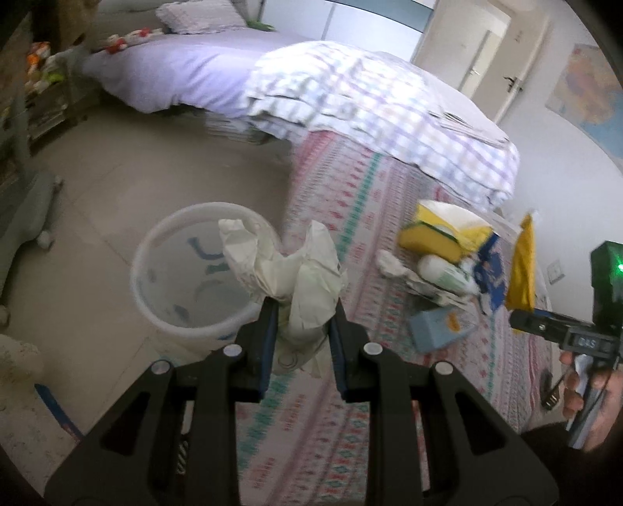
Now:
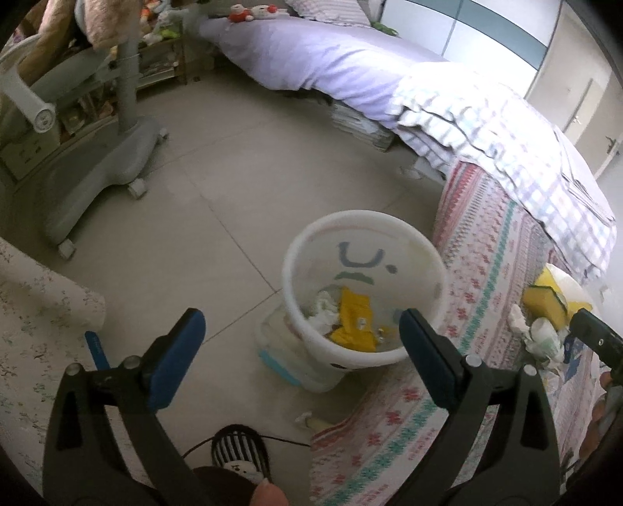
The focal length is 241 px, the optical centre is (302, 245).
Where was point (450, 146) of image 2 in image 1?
[299, 121]
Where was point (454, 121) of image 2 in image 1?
[297, 96]
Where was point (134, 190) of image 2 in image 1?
[43, 243]
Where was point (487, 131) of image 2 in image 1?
[337, 96]
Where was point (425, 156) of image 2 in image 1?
[286, 138]
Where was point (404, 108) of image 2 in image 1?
[251, 99]
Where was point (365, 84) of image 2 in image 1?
[222, 86]
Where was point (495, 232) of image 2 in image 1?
[351, 187]
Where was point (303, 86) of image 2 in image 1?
[171, 103]
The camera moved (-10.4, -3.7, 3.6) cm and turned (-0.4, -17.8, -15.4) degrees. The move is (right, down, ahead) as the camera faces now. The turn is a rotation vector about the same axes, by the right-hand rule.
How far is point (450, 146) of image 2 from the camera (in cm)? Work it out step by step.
In image 1: (299, 121)
Lens distortion: too large to triangulate
Estimated depth ≈ 41.1 cm
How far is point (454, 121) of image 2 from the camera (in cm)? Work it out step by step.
In image 1: (297, 96)
Lens distortion: too large to triangulate
Estimated depth ≈ 37.1 cm
